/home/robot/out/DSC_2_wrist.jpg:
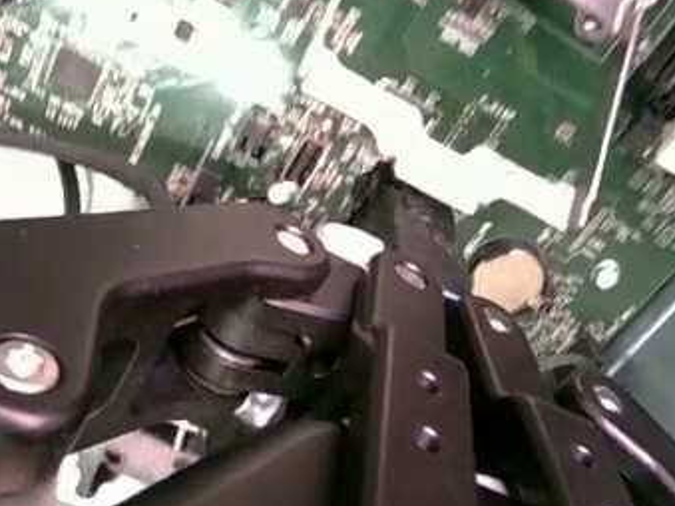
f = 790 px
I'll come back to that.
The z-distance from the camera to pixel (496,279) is 21.4 centimetres.
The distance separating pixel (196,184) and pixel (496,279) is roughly 8.5 centimetres.
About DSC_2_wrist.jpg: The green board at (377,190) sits 16.7 centimetres from the camera.
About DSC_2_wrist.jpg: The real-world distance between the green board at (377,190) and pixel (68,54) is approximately 8.6 centimetres.
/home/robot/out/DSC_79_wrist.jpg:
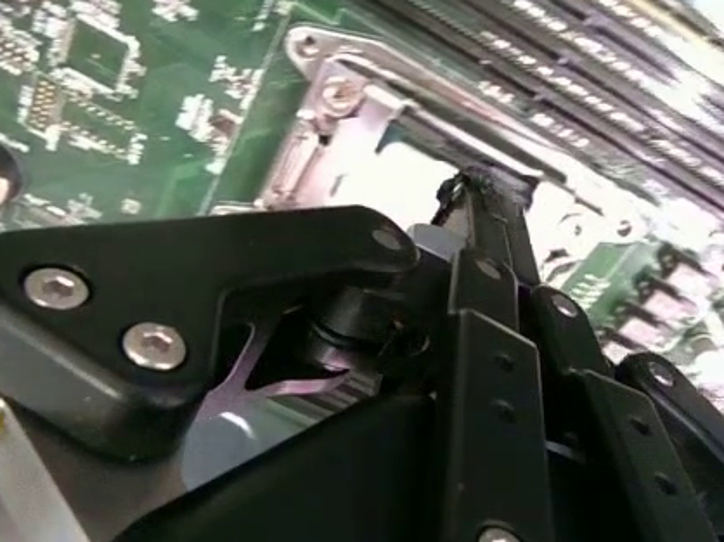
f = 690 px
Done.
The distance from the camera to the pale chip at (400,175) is 17.5 centimetres.
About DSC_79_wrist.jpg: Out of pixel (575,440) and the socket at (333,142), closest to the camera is pixel (575,440).
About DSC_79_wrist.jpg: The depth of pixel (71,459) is 7.4 centimetres.
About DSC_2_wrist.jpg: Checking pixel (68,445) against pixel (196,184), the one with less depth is pixel (68,445).
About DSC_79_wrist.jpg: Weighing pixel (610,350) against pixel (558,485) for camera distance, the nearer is pixel (558,485).
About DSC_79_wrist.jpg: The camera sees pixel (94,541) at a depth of 6.8 centimetres.
